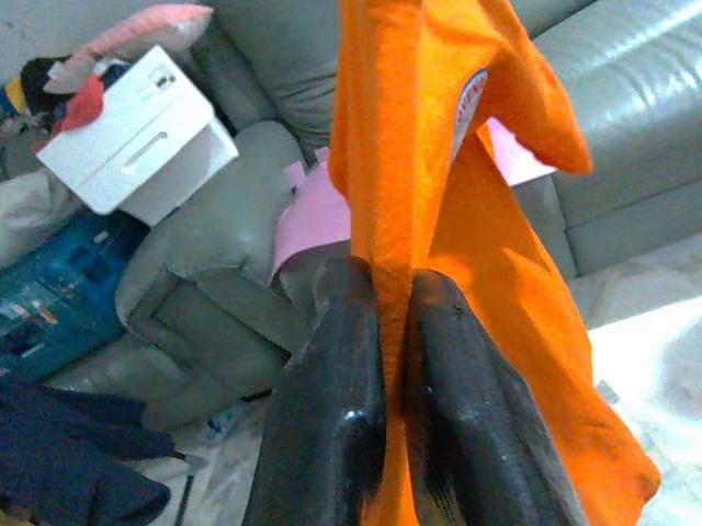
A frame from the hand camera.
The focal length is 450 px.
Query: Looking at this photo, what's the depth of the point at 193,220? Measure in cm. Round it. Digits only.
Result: 93
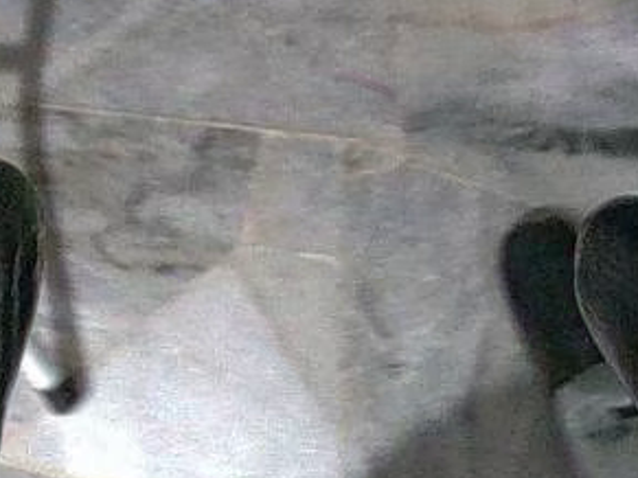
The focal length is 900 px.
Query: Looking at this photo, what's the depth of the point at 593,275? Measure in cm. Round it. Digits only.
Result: 11
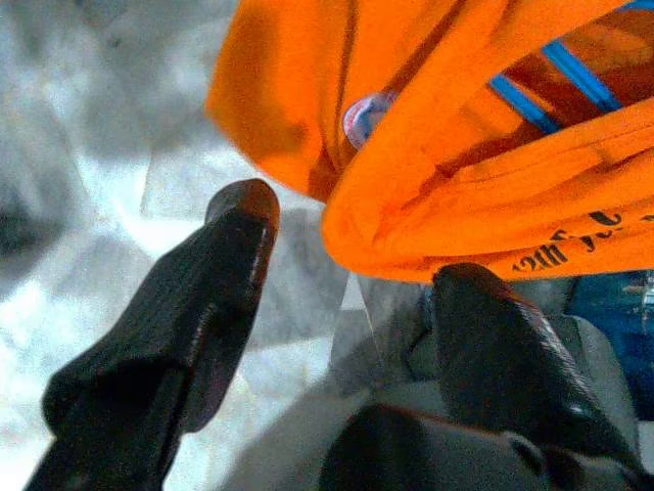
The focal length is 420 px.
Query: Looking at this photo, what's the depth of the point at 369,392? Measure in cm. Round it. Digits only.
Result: 102
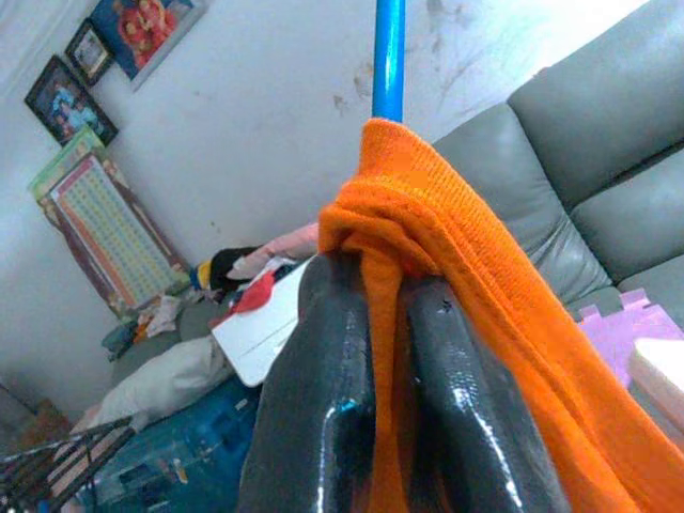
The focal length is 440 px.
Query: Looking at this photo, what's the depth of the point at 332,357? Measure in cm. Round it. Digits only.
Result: 6
